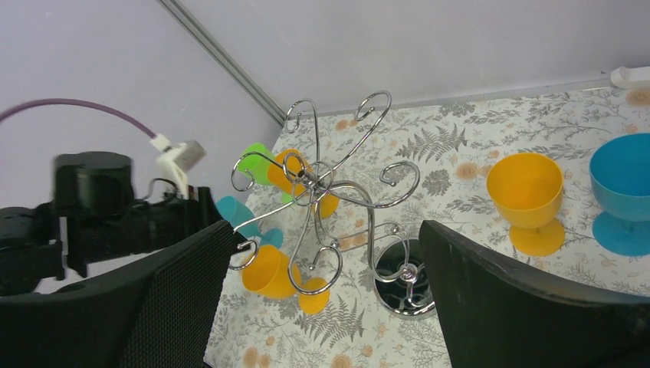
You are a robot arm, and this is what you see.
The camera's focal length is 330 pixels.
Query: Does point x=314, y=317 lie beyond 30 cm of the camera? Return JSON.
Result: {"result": true}
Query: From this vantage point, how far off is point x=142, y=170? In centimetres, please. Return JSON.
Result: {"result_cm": 78.9}
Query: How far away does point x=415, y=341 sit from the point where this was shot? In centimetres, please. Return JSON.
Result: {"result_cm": 53.1}
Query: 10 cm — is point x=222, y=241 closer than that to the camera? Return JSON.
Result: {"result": false}
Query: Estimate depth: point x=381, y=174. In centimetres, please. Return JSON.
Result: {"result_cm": 73.3}
